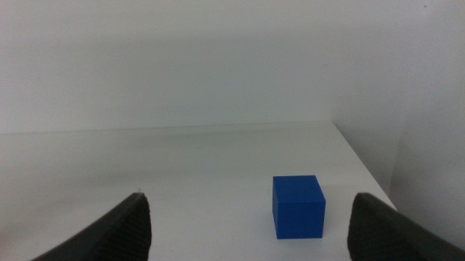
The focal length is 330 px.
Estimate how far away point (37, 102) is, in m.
0.63
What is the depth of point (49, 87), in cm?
62.1
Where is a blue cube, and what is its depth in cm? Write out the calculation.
Location: (298, 206)
Opposite edges: (299, 175), (299, 238)
Size in the image = 238 − 175 = 63 px
Physical size ≈ 6.8 cm
Distance from the camera = focal length × physical size ÷ size in the image = 330 × 6.8 ÷ 63 = 35.6 cm
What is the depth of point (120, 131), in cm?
65.5
